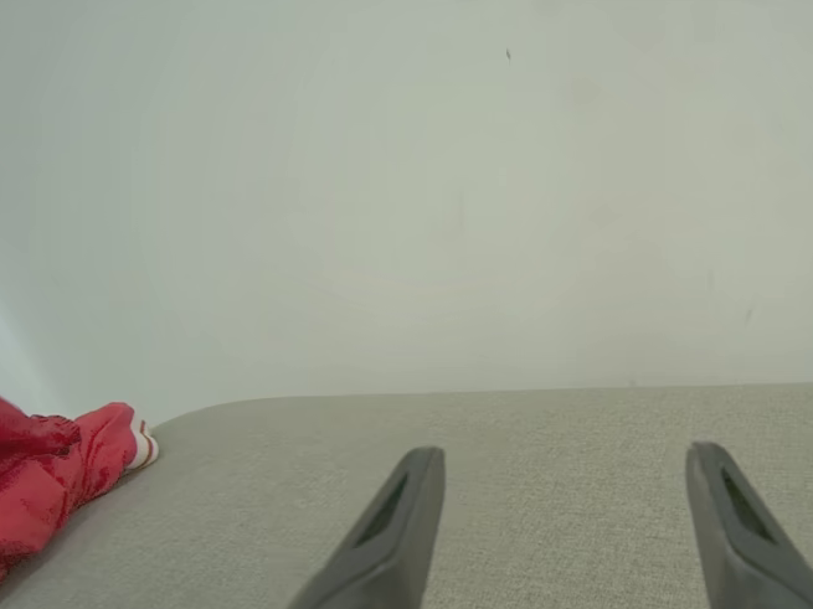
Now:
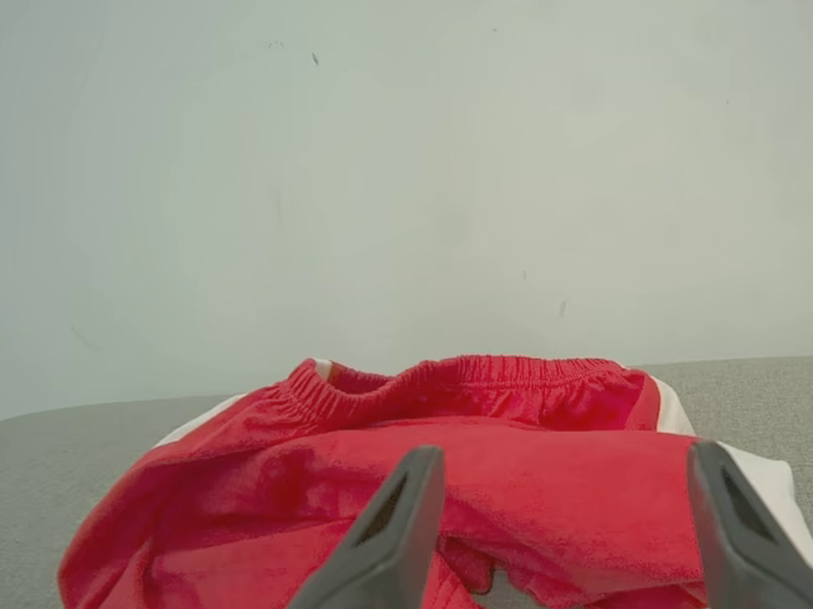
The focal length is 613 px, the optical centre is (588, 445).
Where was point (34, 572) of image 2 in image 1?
[250, 577]
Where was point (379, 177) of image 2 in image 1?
[566, 171]
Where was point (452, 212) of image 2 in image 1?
[641, 206]
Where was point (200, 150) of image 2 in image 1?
[391, 148]
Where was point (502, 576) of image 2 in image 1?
out of view
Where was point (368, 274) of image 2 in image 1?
[546, 272]
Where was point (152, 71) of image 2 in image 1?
[349, 69]
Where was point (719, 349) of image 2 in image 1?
out of view
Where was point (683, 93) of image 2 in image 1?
out of view
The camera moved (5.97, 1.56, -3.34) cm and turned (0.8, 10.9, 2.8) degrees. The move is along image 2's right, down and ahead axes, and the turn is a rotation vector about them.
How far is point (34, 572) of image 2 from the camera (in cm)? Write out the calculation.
Same point in image 1: (250, 577)
Lens distortion: too large to triangulate
Depth ≈ 30.5 cm
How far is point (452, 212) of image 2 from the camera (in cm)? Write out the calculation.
Same point in image 1: (641, 206)
Lens distortion: small
With the camera's turn undone = (641, 206) rotated by (-0.8, -10.9, -2.8) degrees = (513, 216)
Disparity in x = 513 - 452 = 61 px
Pixels from centre = 513 - 588 = -75 px
Depth = (focal length × move right - pixels from centre × move ahead) / disparity = (613 × 5.97 - (-75) × (-3.34)) / 61 = (3659.61 - 250.5) / 61 = 3409.11 / 61 = 55.9 cm
